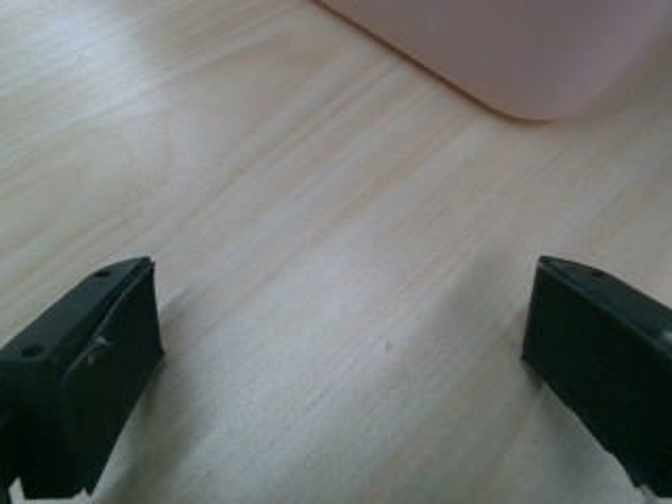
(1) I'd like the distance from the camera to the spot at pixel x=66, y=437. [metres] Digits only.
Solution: 0.061
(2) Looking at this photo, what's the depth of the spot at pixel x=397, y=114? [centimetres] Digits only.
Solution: 17.4
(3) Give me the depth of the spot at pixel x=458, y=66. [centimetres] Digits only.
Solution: 17.0
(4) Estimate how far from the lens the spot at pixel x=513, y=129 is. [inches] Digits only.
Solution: 7.0
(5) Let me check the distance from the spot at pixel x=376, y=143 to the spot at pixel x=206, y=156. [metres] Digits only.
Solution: 0.061
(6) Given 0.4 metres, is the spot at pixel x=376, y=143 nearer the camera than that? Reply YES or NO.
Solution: YES
